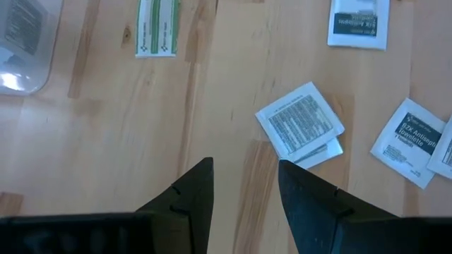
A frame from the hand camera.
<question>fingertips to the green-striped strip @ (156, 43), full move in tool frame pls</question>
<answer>left 7.8cm; up 5.8cm; forward 13.3cm</answer>
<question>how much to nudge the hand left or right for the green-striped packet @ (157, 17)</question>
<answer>left 7.8cm</answer>
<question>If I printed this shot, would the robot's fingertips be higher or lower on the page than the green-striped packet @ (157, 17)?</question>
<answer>lower</answer>
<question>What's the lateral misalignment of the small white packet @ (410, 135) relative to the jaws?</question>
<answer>right 13.9cm</answer>
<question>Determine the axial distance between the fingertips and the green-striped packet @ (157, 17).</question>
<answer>14.4cm</answer>
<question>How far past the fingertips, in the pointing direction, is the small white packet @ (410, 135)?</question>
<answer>7.6cm</answer>
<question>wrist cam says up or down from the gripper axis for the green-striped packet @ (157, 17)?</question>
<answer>up</answer>
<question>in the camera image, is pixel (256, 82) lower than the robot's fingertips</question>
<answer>no</answer>
